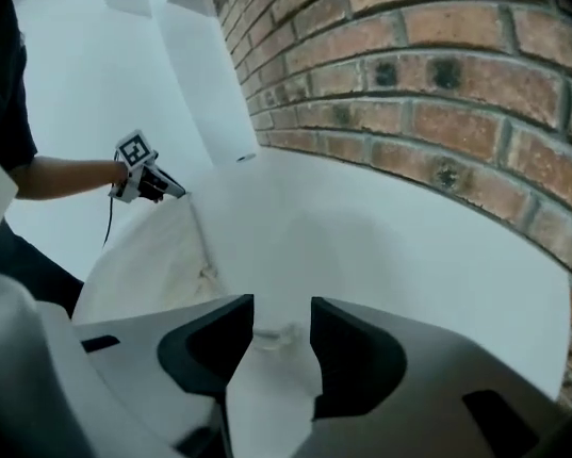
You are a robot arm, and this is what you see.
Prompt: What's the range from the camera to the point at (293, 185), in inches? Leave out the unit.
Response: 10.8

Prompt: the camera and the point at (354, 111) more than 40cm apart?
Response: no

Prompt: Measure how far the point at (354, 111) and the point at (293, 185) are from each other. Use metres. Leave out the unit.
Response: 0.160

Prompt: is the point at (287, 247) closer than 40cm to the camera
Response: yes

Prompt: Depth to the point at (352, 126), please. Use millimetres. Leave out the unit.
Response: 228

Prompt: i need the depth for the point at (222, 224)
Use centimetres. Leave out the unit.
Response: 24.5

